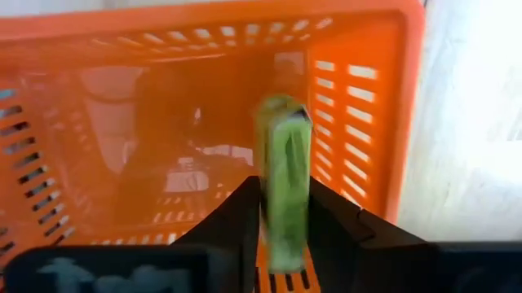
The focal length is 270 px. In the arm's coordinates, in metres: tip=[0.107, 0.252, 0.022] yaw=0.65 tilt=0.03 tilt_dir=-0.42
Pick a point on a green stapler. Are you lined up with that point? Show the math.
Green stapler: pixel (284, 176)
Going straight down, the gripper lands at: (285, 190)
Error right in the image ≈ -0.003 m
Error up in the image ≈ 0.020 m
Image right, in the arm's axes = (cos(yaw), sin(yaw)) = (cos(0.65), sin(0.65)) = (0.796, 0.605)
Image up, in the arm's axes = (-sin(yaw), cos(yaw)) = (-0.605, 0.796)
Move = error right × image right + error up × image up = -0.003 × (0.796, 0.605) + 0.020 × (-0.605, 0.796) = (-0.014, 0.014) m
New position = tip + move = (0.107, 0.252) + (-0.014, 0.014) = (0.093, 0.266) m
Length of the move = √((-0.014)² + 0.014²) = 0.01980 m
Lined up (within 0.02 m)? 0.01980 < 0.02, so yes
